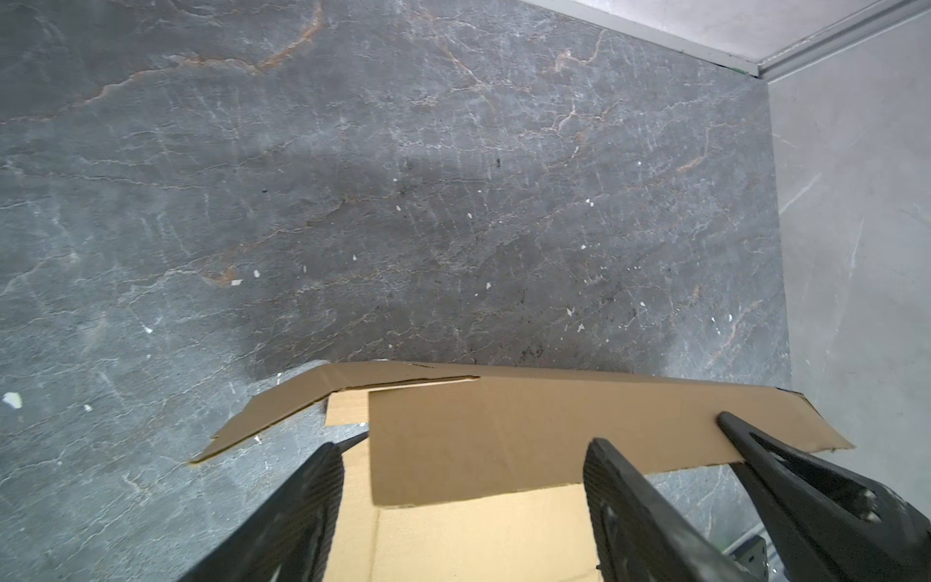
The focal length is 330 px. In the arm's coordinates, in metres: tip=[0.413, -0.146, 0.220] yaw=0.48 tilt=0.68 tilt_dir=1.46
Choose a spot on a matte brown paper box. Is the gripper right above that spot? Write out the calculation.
Matte brown paper box: at (463, 493)
Spot straight below the gripper: (427, 427)
Error right in the image ≈ 0.008 m
Error up in the image ≈ -0.017 m
Image right, in the arm's axes = (cos(yaw), sin(yaw)) = (cos(0.48), sin(0.48)) = (0.887, 0.462)
Image up, in the arm's axes = (-sin(yaw), cos(yaw)) = (-0.462, 0.887)
Move = error right · image right + error up · image up = 0.008 · (0.887, 0.462) + (-0.017) · (-0.462, 0.887) = (0.015, -0.011) m
Target = tip + move = (0.413, -0.146) + (0.015, -0.011) = (0.428, -0.157) m
Length of the move = √(0.015² + (-0.011)²) = 0.019 m
Lined up (within 0.02 m)? 0.019 < 0.02, so yes
